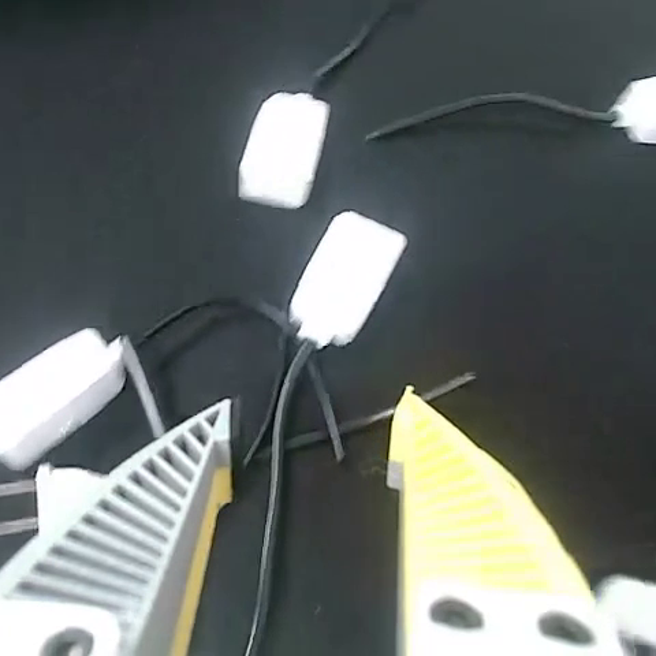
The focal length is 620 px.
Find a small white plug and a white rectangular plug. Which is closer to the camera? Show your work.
Small white plug: pixel (286, 140), depth ≈ 27.1 cm
White rectangular plug: pixel (40, 403), depth ≈ 21.4 cm
Compare the depths: 21.4 < 27.1
Closer to the camera: white rectangular plug
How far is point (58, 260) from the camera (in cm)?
26.6
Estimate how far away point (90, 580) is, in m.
0.083
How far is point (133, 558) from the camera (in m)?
0.088
